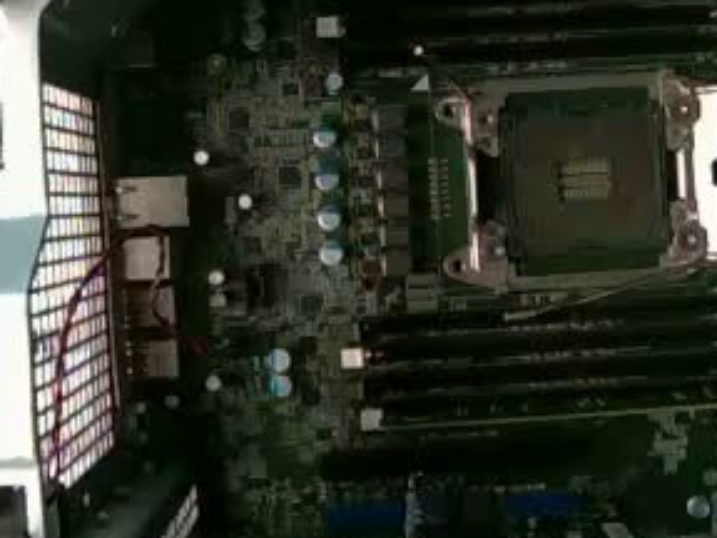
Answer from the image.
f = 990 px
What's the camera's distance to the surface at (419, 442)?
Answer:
It's roughly 35.9 cm from the lens.
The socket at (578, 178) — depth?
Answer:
About 35.1 cm.
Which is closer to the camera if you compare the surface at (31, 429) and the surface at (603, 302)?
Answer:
The surface at (31, 429).
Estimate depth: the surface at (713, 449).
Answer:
Approximately 35.9 cm.
